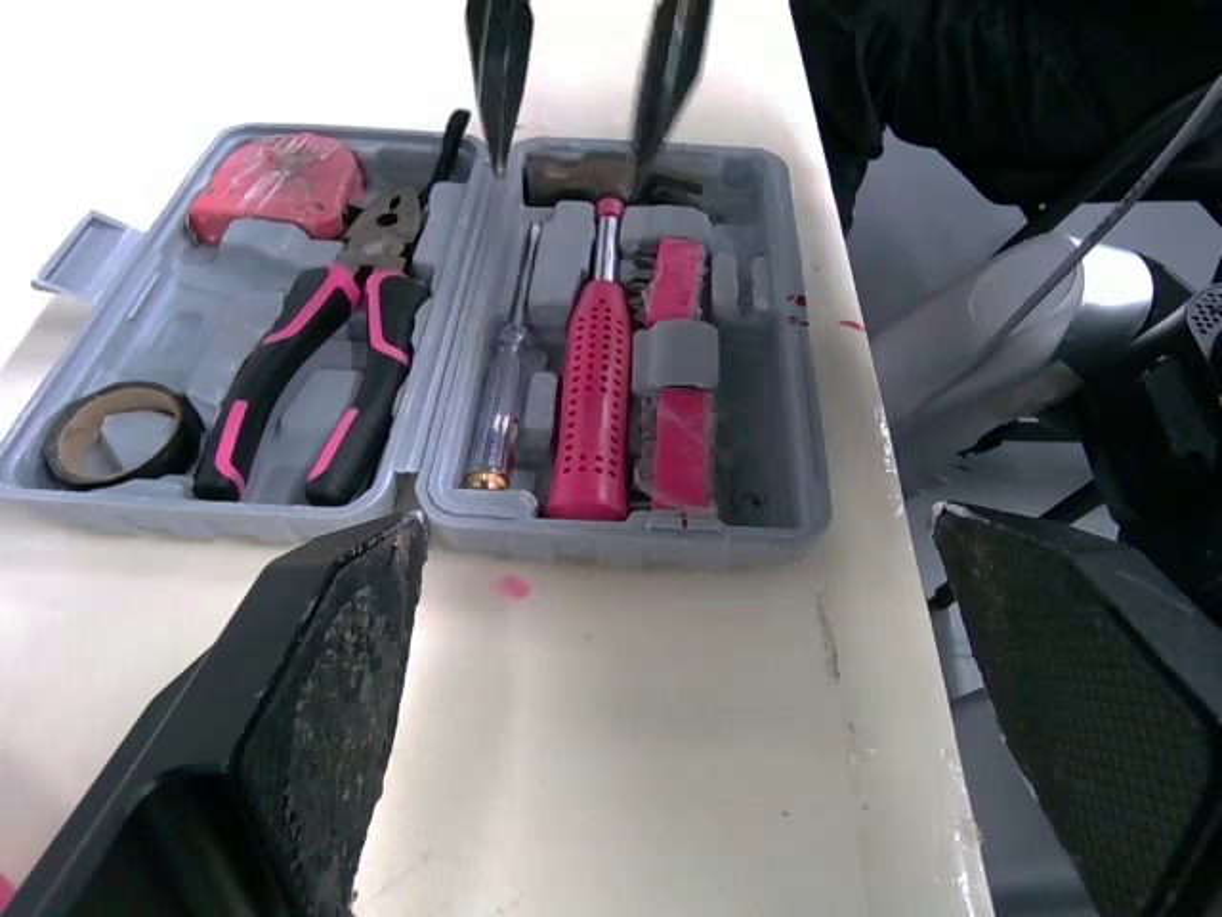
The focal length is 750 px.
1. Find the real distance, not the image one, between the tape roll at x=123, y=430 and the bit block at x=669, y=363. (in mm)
about 166 mm
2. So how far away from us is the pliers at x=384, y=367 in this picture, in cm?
about 23.8 cm
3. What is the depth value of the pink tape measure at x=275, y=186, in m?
about 0.294 m
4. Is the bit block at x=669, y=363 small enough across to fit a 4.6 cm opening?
yes
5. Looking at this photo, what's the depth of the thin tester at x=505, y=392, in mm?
about 240 mm
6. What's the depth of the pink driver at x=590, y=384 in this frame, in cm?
about 23.6 cm
